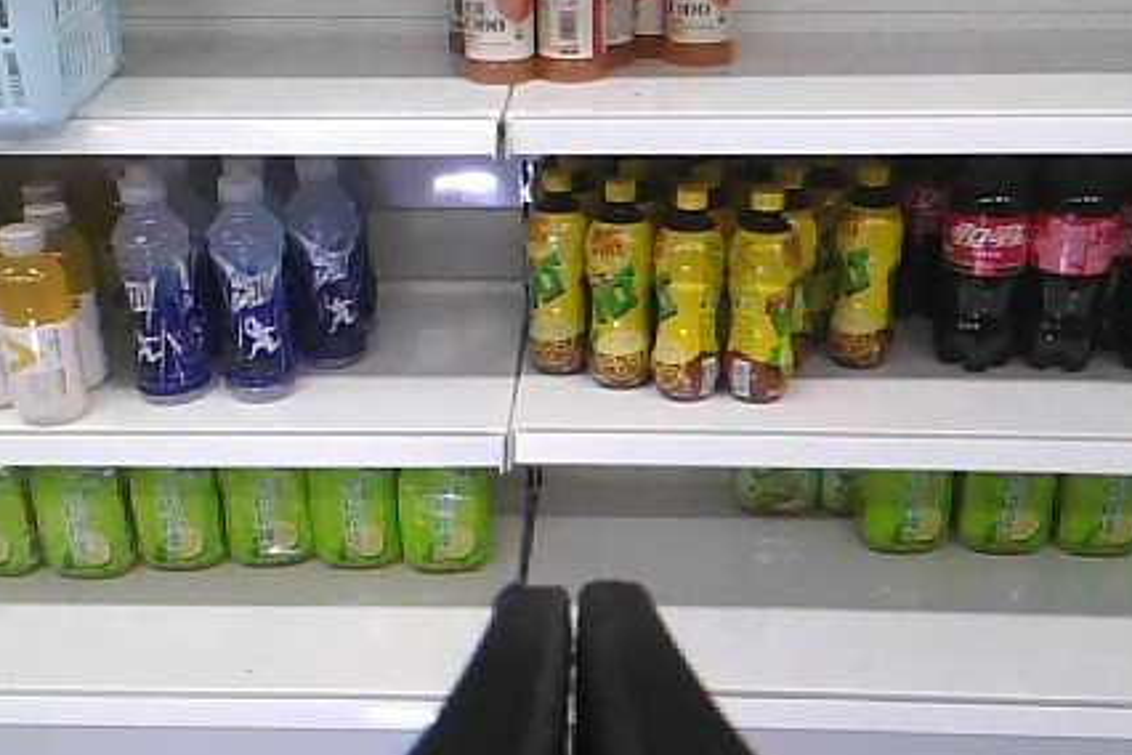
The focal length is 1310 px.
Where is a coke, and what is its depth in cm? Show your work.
Location: (987, 227)
Edge pixels: (940, 258), (1022, 268)
Span in the image = √((1022 - 940)² + (268 - 258)²) = 83 px
Real span ≈ 7.6 cm
Depth = focal length × real span / span in the image = 1310 × 7.6 / 83 = 120.0 cm
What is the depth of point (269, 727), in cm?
127.6
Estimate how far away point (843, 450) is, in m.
1.188
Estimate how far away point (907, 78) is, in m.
1.173
